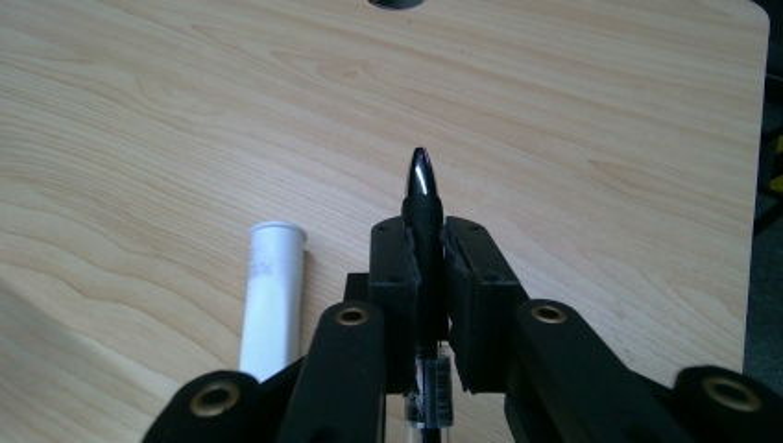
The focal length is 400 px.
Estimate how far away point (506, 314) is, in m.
0.07
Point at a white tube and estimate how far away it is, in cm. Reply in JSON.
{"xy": [270, 329], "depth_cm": 15.9}
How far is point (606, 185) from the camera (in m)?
0.21
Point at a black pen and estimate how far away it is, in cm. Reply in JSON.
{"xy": [427, 397], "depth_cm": 9.3}
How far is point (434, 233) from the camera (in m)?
0.10
